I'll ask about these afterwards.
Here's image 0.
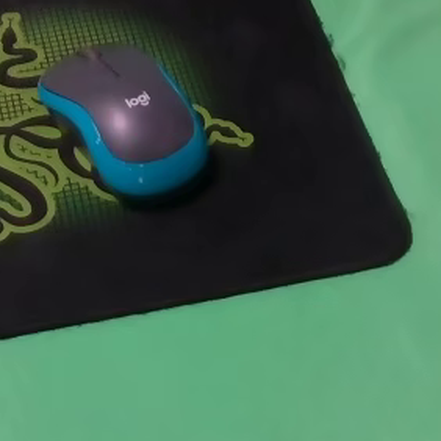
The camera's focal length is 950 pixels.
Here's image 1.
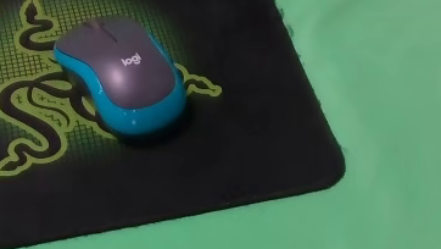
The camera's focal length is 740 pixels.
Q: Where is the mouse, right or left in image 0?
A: Left.
